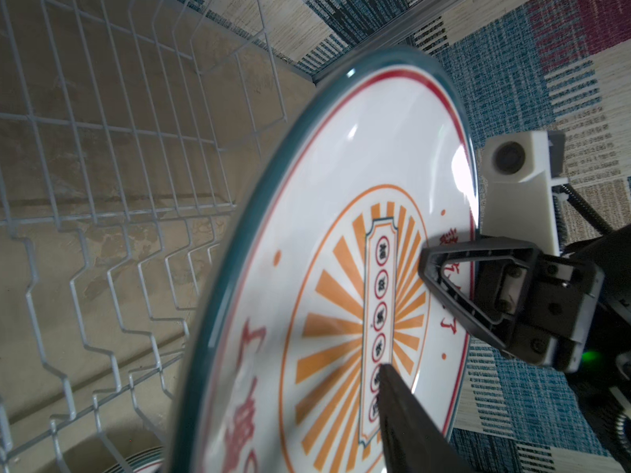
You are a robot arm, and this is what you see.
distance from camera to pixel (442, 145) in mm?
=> about 139 millimeters
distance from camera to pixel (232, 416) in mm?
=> about 61 millimeters
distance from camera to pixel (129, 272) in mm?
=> about 274 millimeters
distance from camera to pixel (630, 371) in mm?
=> about 195 millimeters
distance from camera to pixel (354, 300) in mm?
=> about 103 millimeters
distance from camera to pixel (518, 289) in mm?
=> about 168 millimeters
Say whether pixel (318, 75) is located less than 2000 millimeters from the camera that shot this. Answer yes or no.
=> yes
